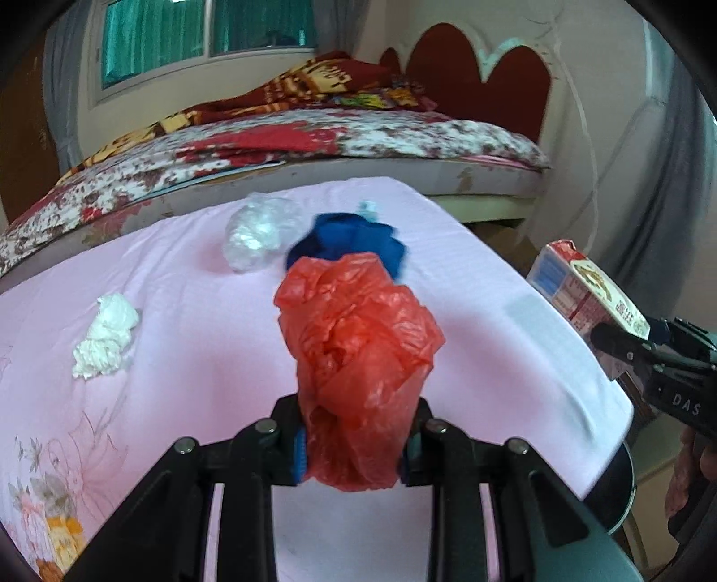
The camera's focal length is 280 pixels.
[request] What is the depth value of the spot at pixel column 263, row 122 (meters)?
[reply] About 0.610 meters.
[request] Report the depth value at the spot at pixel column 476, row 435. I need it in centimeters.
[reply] About 15.7 centimeters from the camera.
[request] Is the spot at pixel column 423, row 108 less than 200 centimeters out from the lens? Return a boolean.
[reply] true
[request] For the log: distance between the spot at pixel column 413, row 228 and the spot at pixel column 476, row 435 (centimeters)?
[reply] Straight line: 26.6 centimeters.
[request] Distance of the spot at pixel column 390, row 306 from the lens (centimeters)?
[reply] 10.0 centimeters or so.
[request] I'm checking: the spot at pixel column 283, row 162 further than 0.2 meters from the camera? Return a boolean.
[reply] true
